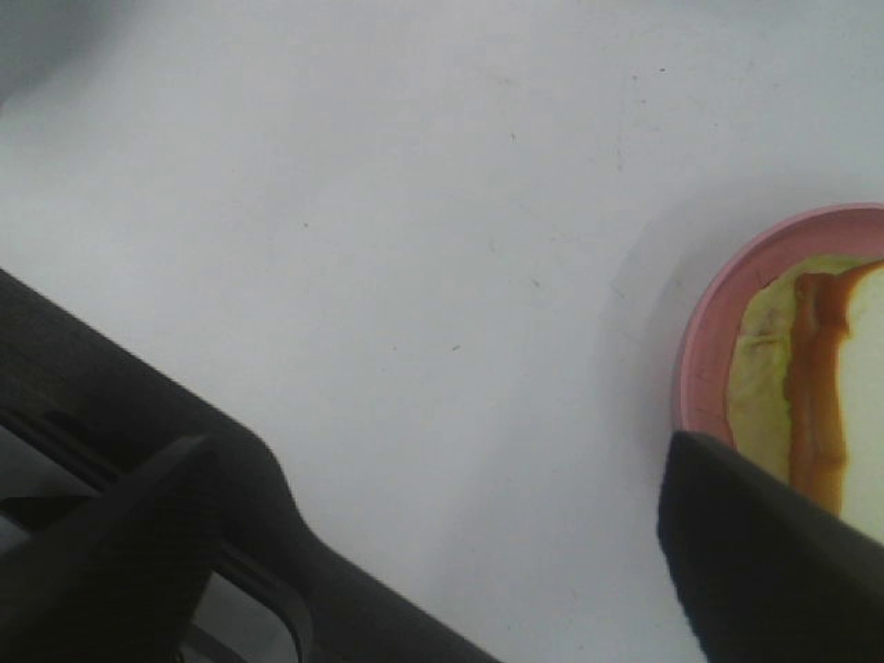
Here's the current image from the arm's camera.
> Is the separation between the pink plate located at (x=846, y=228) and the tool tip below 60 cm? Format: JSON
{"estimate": true}
